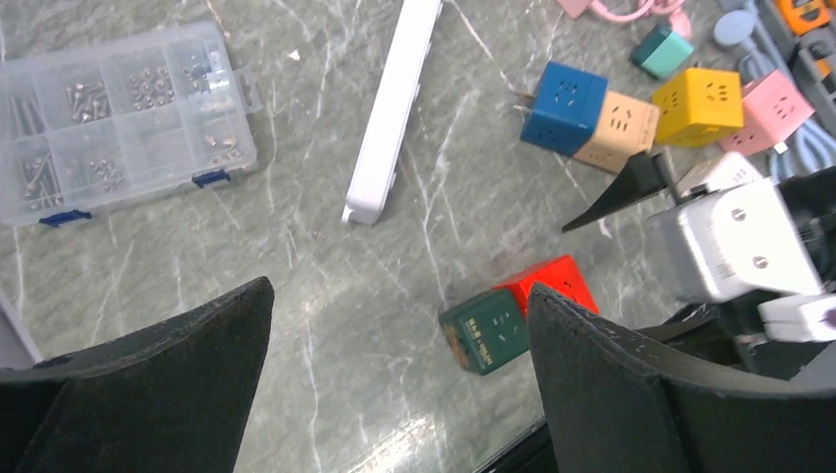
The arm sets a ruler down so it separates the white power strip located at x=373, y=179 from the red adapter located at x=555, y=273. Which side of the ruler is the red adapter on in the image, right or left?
right

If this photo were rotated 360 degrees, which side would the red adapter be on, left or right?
right

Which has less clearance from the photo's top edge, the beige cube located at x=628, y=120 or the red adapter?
the beige cube

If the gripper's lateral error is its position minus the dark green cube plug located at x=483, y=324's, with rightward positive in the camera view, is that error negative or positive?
negative

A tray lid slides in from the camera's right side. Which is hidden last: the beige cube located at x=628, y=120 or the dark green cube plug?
the dark green cube plug

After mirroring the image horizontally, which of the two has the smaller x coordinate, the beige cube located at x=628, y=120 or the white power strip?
the beige cube

